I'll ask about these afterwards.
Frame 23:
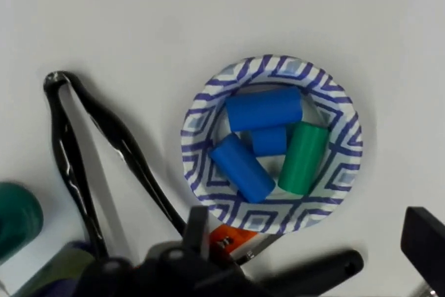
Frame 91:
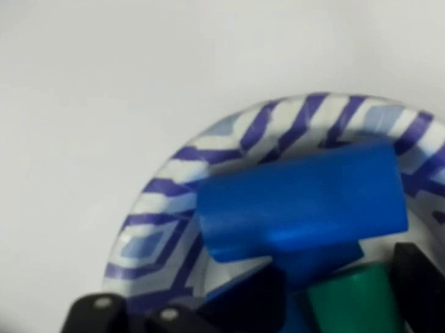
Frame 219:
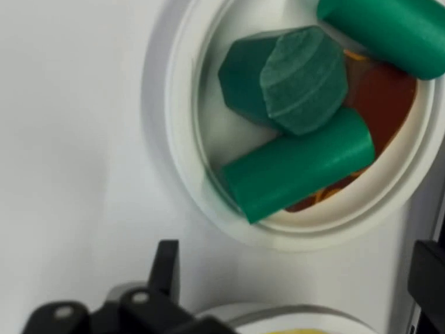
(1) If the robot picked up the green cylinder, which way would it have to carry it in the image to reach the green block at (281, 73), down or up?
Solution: Up
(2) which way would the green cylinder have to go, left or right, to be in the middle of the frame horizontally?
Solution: Left
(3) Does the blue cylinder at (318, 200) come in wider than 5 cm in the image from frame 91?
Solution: No
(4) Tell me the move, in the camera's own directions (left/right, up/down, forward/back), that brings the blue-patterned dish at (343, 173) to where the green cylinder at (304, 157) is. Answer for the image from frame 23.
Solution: Left: 3 cm, up: 1 cm, forward: 0 cm
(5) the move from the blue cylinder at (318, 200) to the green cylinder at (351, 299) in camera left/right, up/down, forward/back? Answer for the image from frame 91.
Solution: Right: 1 cm, down: 3 cm, forward: 1 cm
